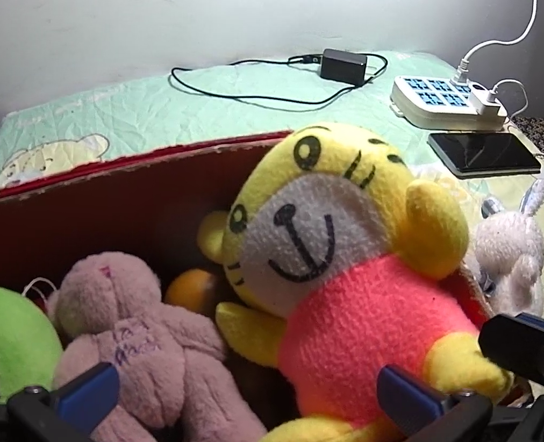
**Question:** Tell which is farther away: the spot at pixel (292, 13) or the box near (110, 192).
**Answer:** the spot at pixel (292, 13)

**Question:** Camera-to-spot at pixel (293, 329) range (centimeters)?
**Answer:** roughly 18.8cm

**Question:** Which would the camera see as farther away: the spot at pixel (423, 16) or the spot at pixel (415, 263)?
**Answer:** the spot at pixel (423, 16)

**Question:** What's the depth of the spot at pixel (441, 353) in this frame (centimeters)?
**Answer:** roughly 14.3cm

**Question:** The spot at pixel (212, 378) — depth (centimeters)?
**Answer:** roughly 19.4cm

